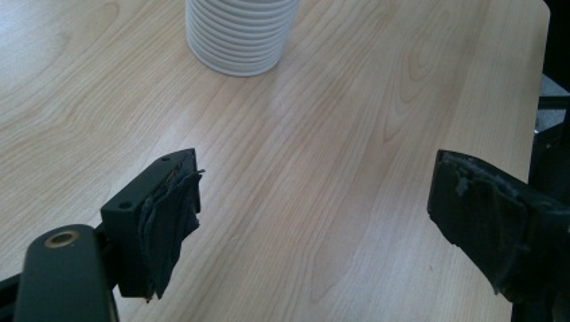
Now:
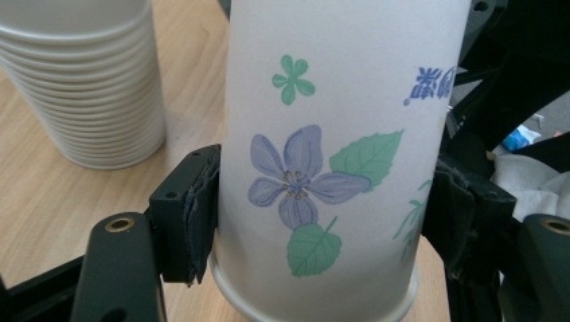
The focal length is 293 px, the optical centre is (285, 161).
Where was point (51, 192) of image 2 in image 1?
[177, 79]
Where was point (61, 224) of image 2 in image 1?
[181, 108]
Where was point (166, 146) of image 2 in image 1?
[277, 69]
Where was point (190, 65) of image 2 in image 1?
[312, 0]
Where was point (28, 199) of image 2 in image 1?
[159, 79]
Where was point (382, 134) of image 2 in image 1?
out of view
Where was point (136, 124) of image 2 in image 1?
[268, 34]
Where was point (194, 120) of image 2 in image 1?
[306, 52]
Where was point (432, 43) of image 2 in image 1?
out of view
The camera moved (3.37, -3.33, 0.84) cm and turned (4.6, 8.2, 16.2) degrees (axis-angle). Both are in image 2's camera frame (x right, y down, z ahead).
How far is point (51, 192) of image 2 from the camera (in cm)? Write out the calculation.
Match in image 1: (177, 79)
Lens distortion: small
With the camera's turn undone = (177, 79) rotated by (-4.6, -8.2, -16.2) degrees = (112, 140)
Disparity in x = 112 − 51 = 61 px
Pixels from centre = 112 − 285 = -173 px
Depth = (focal length × move right − pixels from centre × move ahead) / disparity = (293 × 3.37 − (-173) × 0.84) / 61 = (987.41 − (-145.32)) / 61 = 1132.73 / 61 = 18.6 cm
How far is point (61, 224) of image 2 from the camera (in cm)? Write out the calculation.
Match in image 1: (181, 108)
Lens distortion: small
With the camera's turn undone = (181, 108) rotated by (-4.6, -8.2, -16.2) degrees = (124, 168)
Disparity in x = 124 − 61 = 63 px
Pixels from centre = 124 − 285 = -161 px
Depth = (focal length × move right − pixels from centre × move ahead) / disparity = (293 × 3.37 − (-161) × 0.84) / 63 = (987.41 − (-135.24)) / 63 = 1122.65 / 63 = 17.8 cm
